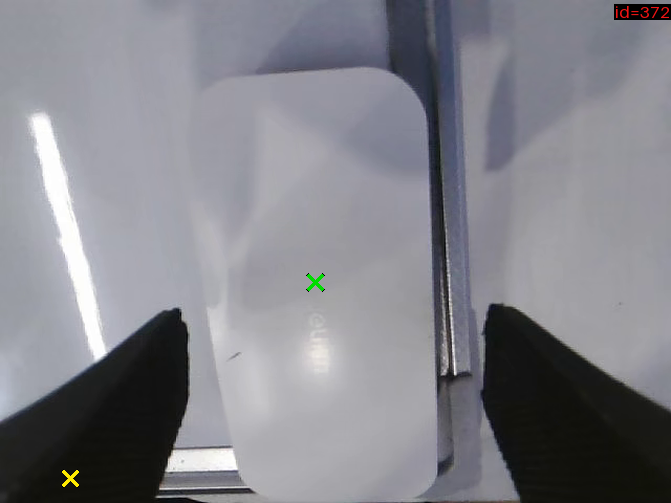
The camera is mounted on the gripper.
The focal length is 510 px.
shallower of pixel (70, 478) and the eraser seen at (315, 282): pixel (70, 478)
